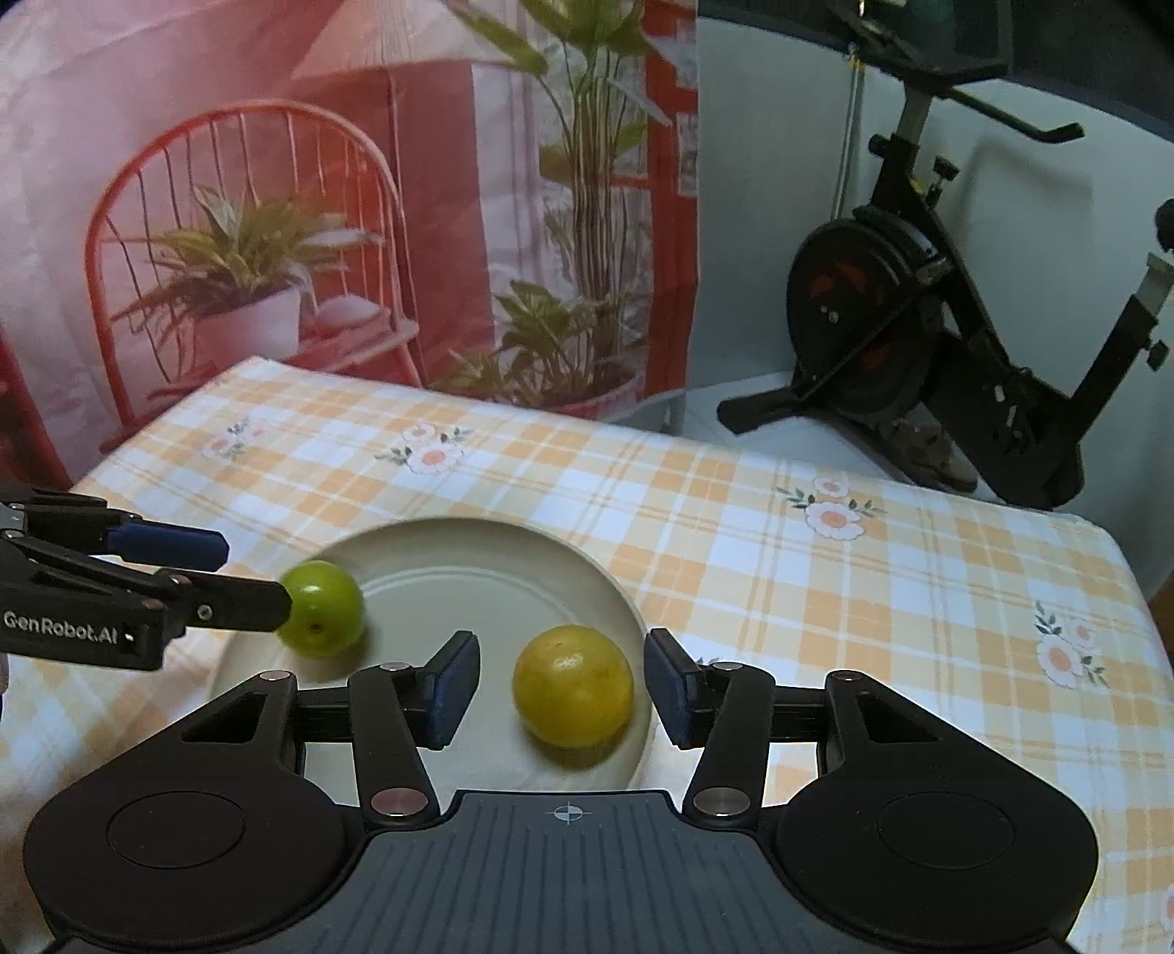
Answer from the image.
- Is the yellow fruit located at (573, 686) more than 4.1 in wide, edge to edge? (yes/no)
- No.
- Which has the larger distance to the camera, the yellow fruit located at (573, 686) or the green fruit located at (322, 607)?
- The green fruit.
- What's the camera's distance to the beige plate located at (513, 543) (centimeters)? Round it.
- Approx. 27 cm.
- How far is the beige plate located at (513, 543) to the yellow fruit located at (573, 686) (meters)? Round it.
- Approx. 0.10 m.
